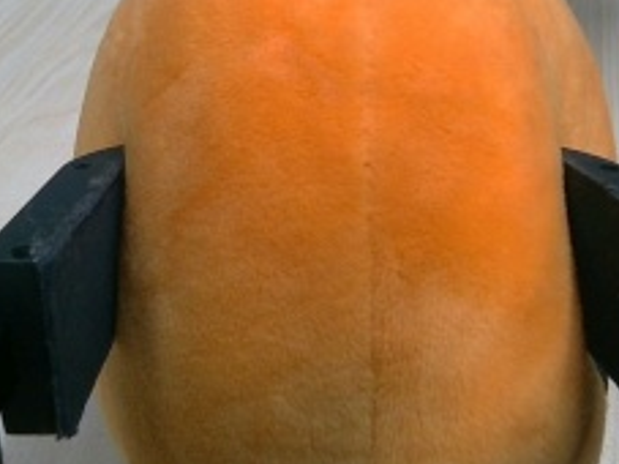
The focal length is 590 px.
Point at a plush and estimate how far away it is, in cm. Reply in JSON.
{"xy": [344, 91], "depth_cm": 6.8}
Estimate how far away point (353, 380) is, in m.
0.061
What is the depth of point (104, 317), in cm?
7.6
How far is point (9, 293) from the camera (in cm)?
6.1
